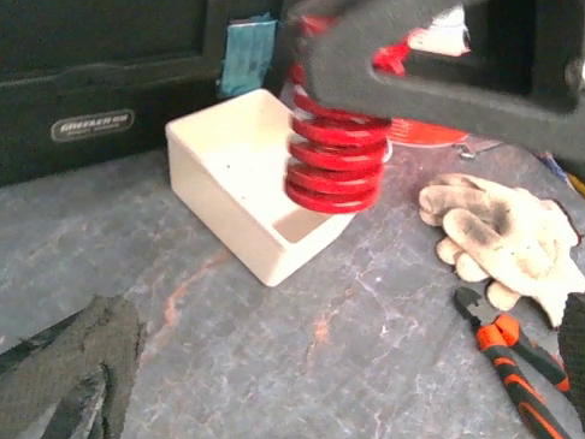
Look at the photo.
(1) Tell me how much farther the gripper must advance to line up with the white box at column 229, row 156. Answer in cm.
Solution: 36.0
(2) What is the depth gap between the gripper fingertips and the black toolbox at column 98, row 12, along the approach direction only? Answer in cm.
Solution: 25.1
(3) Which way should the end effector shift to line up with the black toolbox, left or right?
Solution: left
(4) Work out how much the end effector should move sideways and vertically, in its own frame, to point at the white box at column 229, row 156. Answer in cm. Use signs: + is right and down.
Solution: -12.8, 11.3
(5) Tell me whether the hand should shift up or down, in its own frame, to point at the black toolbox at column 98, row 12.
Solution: up
